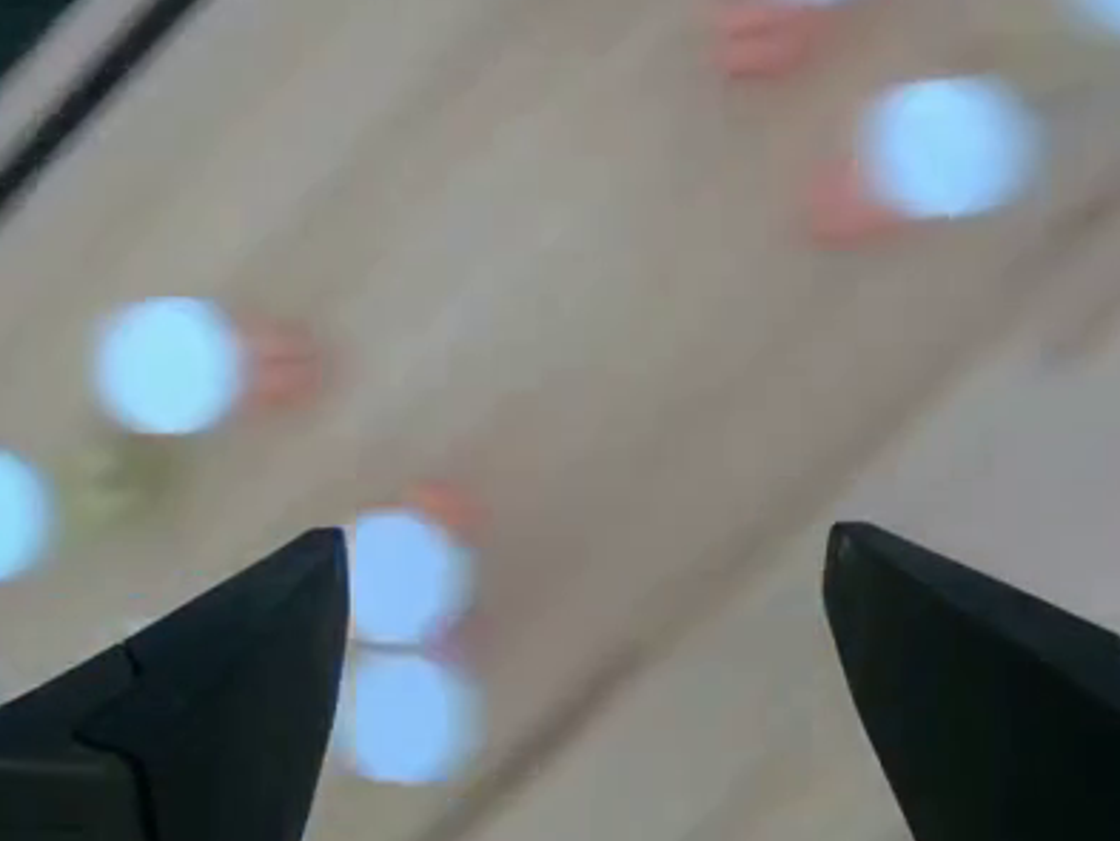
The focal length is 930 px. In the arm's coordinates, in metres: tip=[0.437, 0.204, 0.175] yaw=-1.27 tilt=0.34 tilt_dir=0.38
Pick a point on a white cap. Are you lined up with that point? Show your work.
White cap: at (172, 352)
Going straight down, the gripper lands at: (558, 478)
Error right in the picture ≈ -0.076 m
Error up in the picture ≈ 0.030 m
Picture right, in the arm's axes = (cos(yaw), sin(yaw)) = (cos(-1.27), sin(-1.27)) = (0.296, -0.955)
Picture up, in the arm's axes = (-sin(yaw), cos(yaw)) = (0.955, 0.296)
Move = error right × picture right + error up × picture up = -0.076 × (0.296, -0.955) + 0.030 × (0.955, 0.296) = (0.006, 0.081) m
Goal = tip + move = (0.437, 0.204) + (0.006, 0.081) = (0.443, 0.285) m
Distance to move = √(0.006² + 0.081²) = 0.081 m
Lined up (within 0.02 m)? 0.081 ≥ 0.02, so no
